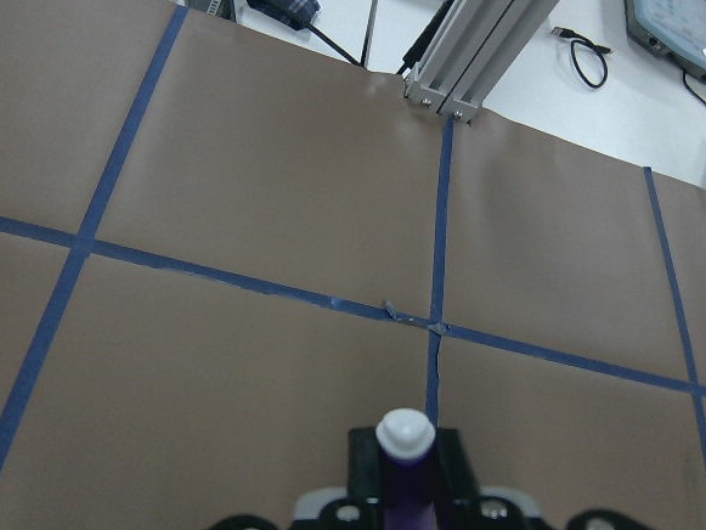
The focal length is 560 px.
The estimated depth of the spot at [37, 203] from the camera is 0.359 metres.
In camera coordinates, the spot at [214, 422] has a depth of 0.335 metres.
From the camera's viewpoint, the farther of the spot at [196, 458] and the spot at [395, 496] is the spot at [196, 458].
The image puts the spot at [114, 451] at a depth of 0.312 metres.
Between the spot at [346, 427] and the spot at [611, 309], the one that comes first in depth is the spot at [346, 427].
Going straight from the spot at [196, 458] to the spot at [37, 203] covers 0.190 metres.
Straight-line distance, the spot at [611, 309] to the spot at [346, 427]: 0.265 metres.
